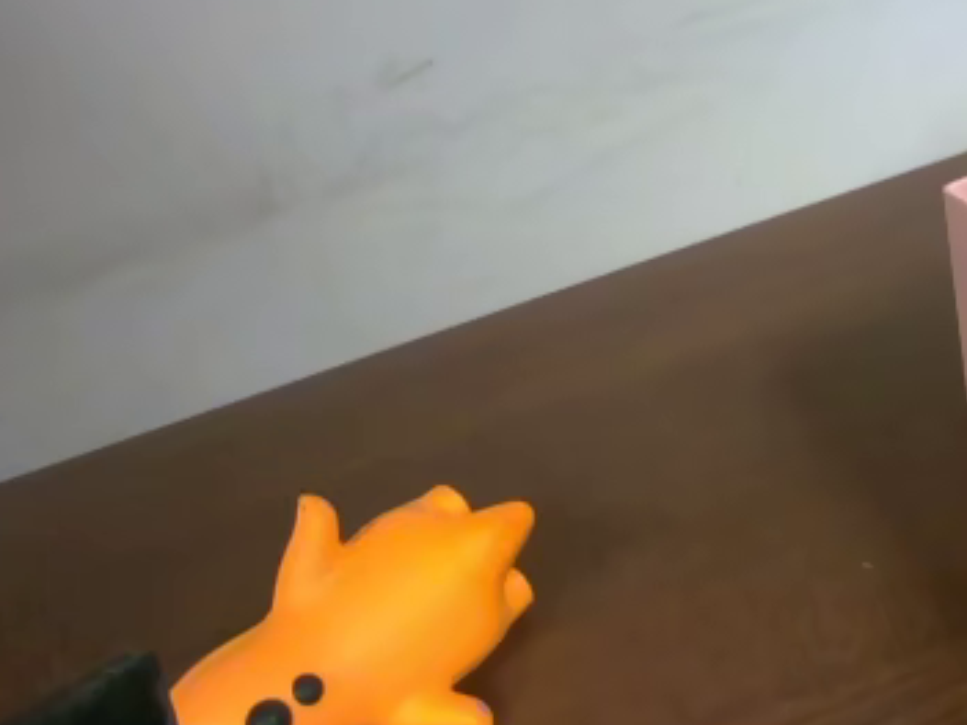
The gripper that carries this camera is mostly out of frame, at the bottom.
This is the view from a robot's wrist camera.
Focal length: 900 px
**Question:** Relative to my gripper, is the orange toy on the left or the right?
**Answer:** Left

**Question:** Estimate how far from the lens the orange toy is.
**Answer:** 12.2 in

